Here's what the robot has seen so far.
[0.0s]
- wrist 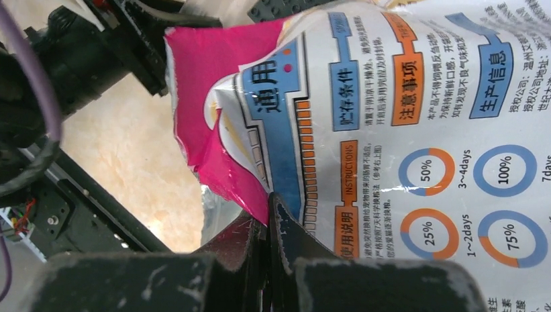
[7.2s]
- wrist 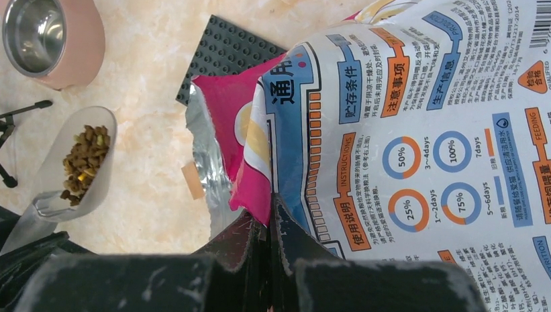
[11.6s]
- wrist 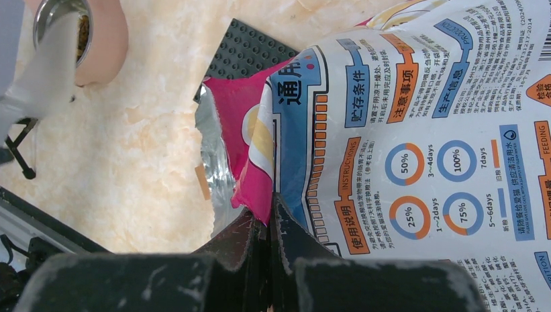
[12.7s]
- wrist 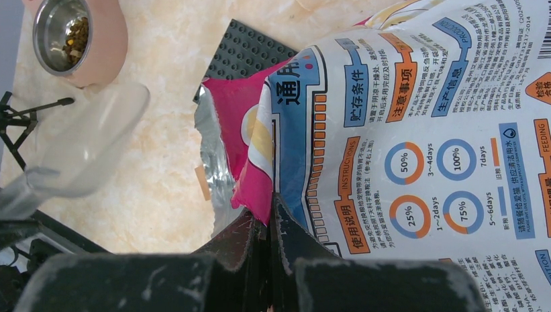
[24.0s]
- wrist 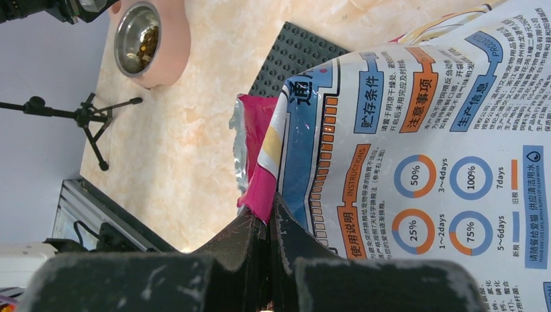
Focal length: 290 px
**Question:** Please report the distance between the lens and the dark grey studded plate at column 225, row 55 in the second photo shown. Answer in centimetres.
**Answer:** About 38.6 cm.

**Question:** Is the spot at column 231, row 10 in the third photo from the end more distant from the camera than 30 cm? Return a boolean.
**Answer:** True

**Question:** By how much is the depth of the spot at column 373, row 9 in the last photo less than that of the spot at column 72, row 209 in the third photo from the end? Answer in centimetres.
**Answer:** 17.6 cm.

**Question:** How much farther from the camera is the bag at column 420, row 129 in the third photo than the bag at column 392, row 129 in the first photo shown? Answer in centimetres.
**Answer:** 7.2 cm.

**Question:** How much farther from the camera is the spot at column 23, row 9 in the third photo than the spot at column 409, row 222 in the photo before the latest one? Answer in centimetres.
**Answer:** 36.7 cm.

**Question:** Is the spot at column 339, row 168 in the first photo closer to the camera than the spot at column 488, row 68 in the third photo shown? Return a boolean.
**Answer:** True

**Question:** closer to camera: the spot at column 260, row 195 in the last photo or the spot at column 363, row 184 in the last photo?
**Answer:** The spot at column 260, row 195 in the last photo.

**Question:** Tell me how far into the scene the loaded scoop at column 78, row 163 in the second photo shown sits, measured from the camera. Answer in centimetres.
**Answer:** About 24.8 cm.

